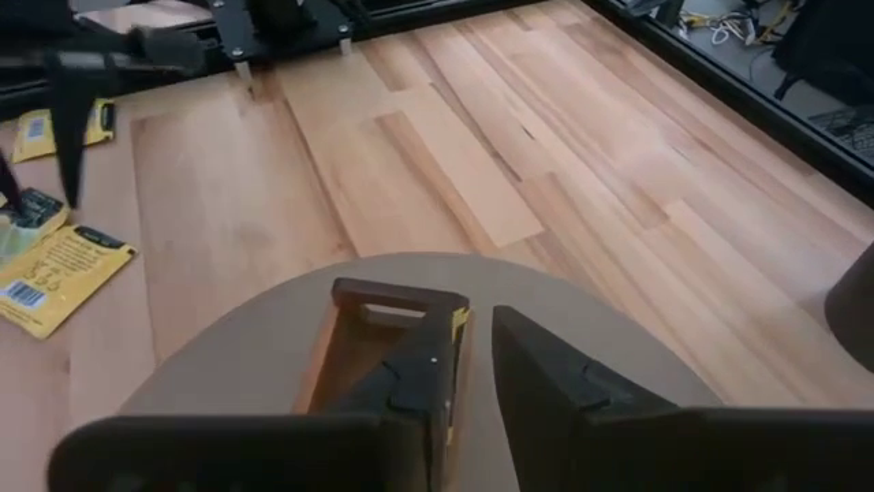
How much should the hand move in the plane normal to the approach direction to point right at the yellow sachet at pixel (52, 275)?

26 centimeters left, then 6 centimeters down.

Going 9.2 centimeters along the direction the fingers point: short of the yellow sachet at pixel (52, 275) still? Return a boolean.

True

